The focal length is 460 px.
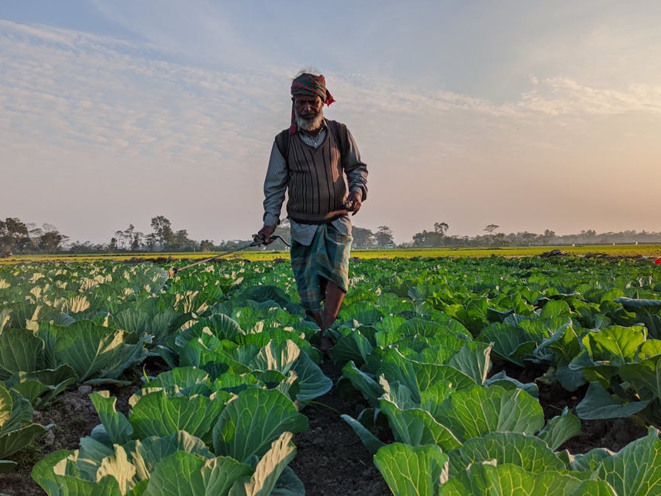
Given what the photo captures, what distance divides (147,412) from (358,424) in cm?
72

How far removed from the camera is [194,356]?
2270mm

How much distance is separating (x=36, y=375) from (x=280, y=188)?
241 centimetres

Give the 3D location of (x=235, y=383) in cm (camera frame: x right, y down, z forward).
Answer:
(-37, 53, 180)

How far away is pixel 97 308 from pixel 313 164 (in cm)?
238

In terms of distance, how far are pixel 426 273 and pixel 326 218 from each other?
678 cm

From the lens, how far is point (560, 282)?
6.90m

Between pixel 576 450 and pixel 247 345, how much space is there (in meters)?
1.69

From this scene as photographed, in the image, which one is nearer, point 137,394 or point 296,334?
point 137,394

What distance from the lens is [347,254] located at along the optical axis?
4.10m

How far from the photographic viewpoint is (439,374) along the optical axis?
185 cm

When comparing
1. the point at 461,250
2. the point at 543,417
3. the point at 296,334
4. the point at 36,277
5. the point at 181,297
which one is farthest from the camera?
the point at 461,250

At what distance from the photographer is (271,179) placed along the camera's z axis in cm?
419

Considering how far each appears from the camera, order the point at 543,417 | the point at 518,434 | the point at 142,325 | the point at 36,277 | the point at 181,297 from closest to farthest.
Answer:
1. the point at 518,434
2. the point at 543,417
3. the point at 142,325
4. the point at 181,297
5. the point at 36,277

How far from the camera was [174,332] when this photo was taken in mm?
3581

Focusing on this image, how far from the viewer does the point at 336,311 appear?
4.06m

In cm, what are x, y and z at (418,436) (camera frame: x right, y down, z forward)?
(26, 55, 137)

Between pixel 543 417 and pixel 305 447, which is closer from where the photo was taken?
pixel 543 417

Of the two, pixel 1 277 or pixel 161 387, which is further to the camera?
pixel 1 277

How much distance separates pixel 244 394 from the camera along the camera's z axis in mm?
1505

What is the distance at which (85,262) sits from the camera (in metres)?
20.3

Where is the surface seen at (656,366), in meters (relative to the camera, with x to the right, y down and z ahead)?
(1.51, 0.55, 2.20)

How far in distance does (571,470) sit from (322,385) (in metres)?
1.41
